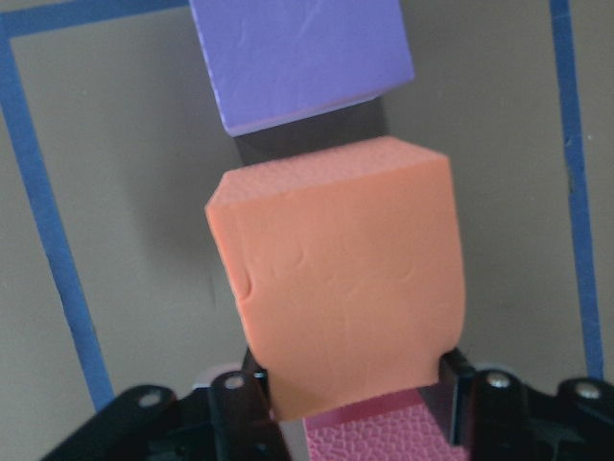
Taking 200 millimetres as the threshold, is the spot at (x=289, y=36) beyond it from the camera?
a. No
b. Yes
a. No

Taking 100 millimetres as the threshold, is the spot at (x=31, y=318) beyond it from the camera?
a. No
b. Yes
b. Yes

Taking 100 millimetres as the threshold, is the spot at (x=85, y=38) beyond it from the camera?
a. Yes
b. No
a. Yes

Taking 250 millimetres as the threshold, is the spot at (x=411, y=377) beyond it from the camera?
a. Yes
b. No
b. No

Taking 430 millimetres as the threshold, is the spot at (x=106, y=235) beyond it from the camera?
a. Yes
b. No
b. No

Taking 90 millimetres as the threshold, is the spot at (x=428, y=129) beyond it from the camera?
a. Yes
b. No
a. Yes

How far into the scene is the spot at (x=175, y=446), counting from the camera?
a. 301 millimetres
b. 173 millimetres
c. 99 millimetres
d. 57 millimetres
c. 99 millimetres

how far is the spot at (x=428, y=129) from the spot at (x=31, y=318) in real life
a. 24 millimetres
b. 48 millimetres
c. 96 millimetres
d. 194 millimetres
d. 194 millimetres

